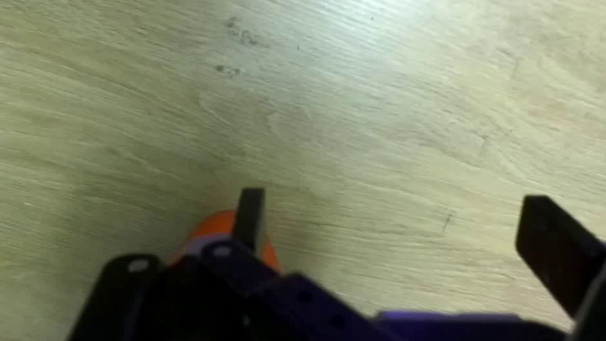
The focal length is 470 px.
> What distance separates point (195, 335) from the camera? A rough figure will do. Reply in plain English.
It's roughly 116 millimetres from the lens.
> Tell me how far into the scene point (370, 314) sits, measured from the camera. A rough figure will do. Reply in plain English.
379 millimetres or so.
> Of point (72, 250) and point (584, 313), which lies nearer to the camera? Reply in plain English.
Closer: point (584, 313)
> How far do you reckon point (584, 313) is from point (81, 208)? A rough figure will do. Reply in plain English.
It's about 327 millimetres.
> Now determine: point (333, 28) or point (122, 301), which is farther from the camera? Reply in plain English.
Point (333, 28) is the farther one.
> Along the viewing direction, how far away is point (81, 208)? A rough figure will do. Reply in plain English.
339 millimetres or so.
